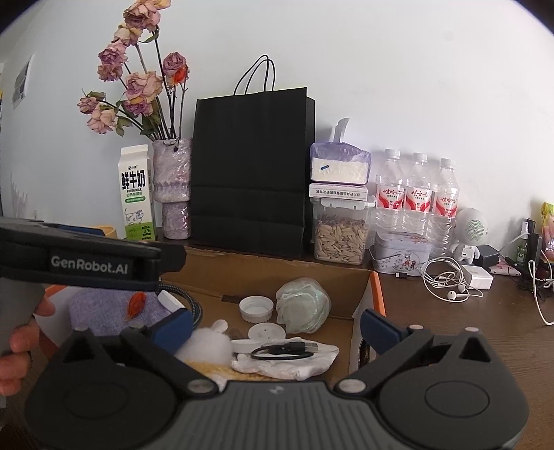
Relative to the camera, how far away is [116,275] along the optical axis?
10.4 cm

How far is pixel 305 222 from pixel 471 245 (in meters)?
0.376

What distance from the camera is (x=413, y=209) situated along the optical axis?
1.549ft

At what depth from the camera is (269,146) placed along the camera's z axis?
1.510 feet

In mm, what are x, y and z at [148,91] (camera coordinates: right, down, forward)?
(-262, -321, 402)

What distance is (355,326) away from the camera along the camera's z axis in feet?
0.927

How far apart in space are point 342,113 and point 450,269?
39.7cm

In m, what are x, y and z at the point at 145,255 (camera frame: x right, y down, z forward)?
(-0.065, 0.003, 0.115)

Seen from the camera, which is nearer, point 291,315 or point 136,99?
point 291,315

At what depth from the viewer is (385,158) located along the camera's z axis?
482 mm

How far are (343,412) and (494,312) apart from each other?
1.399ft

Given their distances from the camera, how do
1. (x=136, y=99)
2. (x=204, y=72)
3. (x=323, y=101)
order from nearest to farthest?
(x=136, y=99) < (x=323, y=101) < (x=204, y=72)

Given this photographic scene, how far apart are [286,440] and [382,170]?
540 millimetres

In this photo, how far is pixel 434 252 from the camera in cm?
48.0

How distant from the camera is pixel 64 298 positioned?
0.712ft

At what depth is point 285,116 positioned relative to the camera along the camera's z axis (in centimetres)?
42.9

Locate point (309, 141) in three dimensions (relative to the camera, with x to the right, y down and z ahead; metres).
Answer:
(0.060, -0.202, 0.449)

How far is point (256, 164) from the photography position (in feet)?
1.575

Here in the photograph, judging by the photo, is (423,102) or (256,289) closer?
(256,289)

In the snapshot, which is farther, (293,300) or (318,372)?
(293,300)

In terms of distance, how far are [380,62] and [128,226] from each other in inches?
27.44

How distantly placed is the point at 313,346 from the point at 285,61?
591 mm

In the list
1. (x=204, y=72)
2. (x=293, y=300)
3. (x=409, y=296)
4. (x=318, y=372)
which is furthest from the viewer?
(x=204, y=72)
